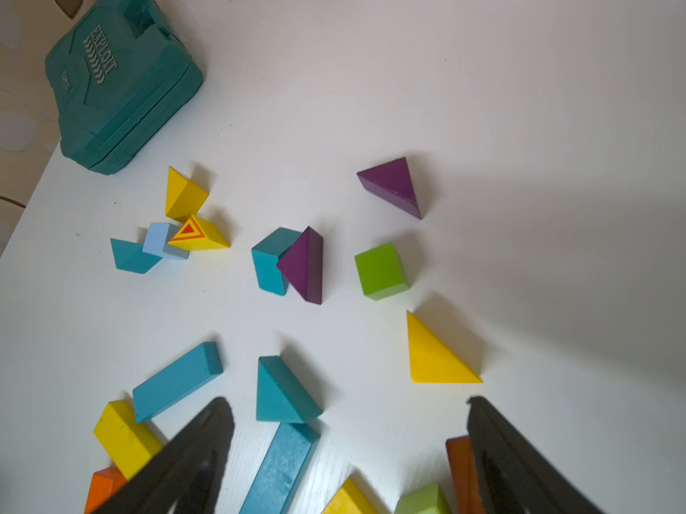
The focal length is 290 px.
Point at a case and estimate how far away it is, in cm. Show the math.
Location: (122, 98)
Edges: (61, 135), (168, 25)
Size in the image = sqrt((168 - 61)^2 + (135 - 25)^2) = 153 px
Actual size: about 18.8 cm
Depth = focal length * actual size / size in the image = 290 * 18.8 / 153 = 35.6 cm
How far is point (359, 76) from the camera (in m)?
0.298
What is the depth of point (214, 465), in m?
0.087
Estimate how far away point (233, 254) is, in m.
0.292
